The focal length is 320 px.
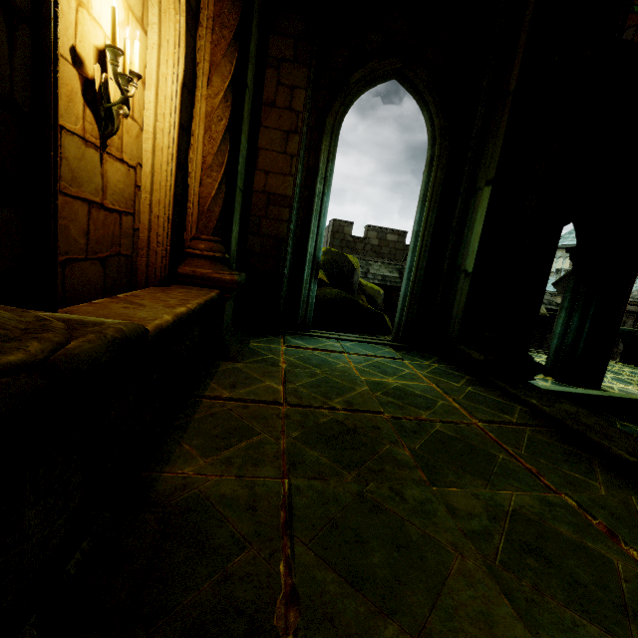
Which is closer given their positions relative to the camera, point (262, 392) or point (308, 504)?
point (308, 504)

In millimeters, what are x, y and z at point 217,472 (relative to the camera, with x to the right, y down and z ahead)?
(-696, 1053, 2195)

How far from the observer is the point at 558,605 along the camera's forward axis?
1.61m

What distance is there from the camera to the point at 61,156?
7.34ft

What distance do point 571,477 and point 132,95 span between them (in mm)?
5068

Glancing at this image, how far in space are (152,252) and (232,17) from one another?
3303mm

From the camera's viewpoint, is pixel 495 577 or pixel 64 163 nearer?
pixel 495 577

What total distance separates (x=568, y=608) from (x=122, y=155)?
15.0 feet

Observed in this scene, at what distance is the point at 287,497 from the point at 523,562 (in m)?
1.42

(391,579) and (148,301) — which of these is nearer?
(391,579)

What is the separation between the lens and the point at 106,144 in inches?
107

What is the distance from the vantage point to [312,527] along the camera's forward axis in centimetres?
181

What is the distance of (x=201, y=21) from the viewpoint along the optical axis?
13.1 ft

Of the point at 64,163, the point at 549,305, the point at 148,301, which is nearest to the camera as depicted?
the point at 64,163

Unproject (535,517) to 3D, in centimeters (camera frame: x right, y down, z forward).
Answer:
(151, 138, 222)

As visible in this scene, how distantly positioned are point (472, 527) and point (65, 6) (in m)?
4.30

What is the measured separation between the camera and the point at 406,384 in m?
4.52

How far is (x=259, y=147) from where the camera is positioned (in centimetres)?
552

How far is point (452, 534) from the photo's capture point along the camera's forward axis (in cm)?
191

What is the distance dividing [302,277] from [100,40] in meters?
4.13

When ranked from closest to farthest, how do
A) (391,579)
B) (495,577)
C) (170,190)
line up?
(391,579)
(495,577)
(170,190)

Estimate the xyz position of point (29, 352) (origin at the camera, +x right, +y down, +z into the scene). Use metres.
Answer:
(-0.77, 0.09, 0.85)

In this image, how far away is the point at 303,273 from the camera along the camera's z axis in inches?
240
